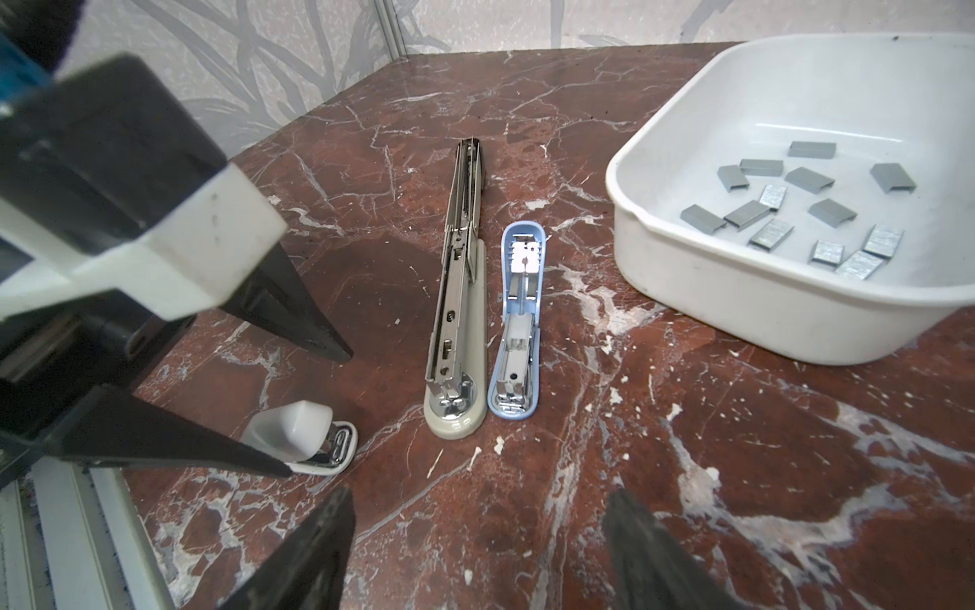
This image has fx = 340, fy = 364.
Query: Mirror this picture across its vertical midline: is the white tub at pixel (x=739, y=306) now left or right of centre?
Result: left
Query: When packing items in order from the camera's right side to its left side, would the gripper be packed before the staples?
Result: no
